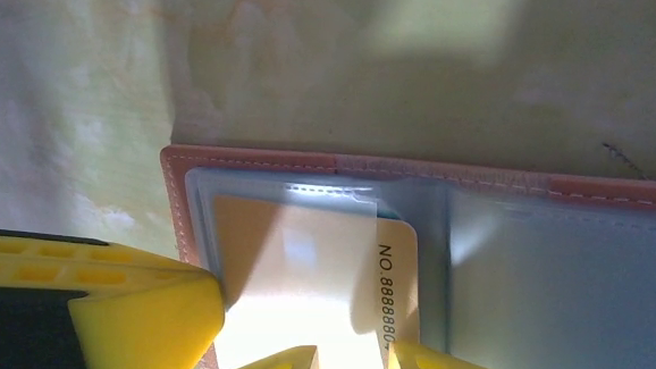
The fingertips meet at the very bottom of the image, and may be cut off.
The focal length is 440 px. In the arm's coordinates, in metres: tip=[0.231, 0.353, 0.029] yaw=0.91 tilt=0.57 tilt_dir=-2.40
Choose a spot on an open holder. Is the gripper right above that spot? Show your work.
Open holder: at (571, 292)
Spot straight below the gripper: (377, 339)
Gap right in the picture ~ 0.037 m
Gap up in the picture ~ 0.021 m
Picture right, in the arm's axes = (cos(yaw), sin(yaw)) = (cos(0.91), sin(0.91)) = (0.614, 0.790)
Picture up, in the arm's axes = (-sin(yaw), cos(yaw)) = (-0.790, 0.614)
Move = gap right * picture right + gap up * picture up = 0.037 * (0.614, 0.790) + 0.021 * (-0.790, 0.614) = (0.006, 0.042) m
Target = tip + move = (0.231, 0.353) + (0.006, 0.042) = (0.237, 0.395) m
Distance to move = sqrt(0.006**2 + 0.042**2) = 0.042 m
Lined up (within 0.02 m)? 0.042 >= 0.02, so no
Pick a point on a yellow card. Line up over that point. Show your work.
Yellow card: at (310, 260)
Spot straight below the gripper: (377, 339)
Gap right in the picture ~ -0.017 m
Gap up in the picture ~ 0.016 m
Picture right, in the arm's axes = (cos(yaw), sin(yaw)) = (cos(0.91), sin(0.91)) = (0.614, 0.790)
Picture up, in the arm's axes = (-sin(yaw), cos(yaw)) = (-0.790, 0.614)
Move = gap right * picture right + gap up * picture up = -0.017 * (0.614, 0.790) + 0.016 * (-0.790, 0.614) = (-0.023, -0.004) m
Target = tip + move = (0.231, 0.353) + (-0.023, -0.004) = (0.208, 0.349) m
Distance to move = sqrt((-0.023)**2 + (-0.004)**2) = 0.023 m
Lined up already (within 0.02 m)? 0.023 >= 0.02, so no
